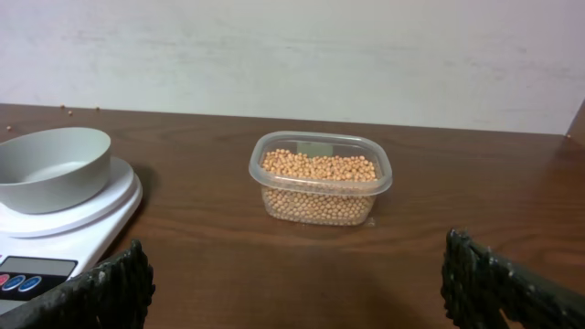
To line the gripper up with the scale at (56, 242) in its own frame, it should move 22.6 cm to the left and 11.7 cm down.
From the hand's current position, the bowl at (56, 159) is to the left.
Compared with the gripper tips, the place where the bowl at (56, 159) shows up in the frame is higher.
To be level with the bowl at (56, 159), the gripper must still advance 24.8 cm.
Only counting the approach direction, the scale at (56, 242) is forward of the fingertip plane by 15.2 cm.
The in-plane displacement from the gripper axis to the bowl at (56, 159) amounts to 28.1 cm to the left and 7.1 cm down.
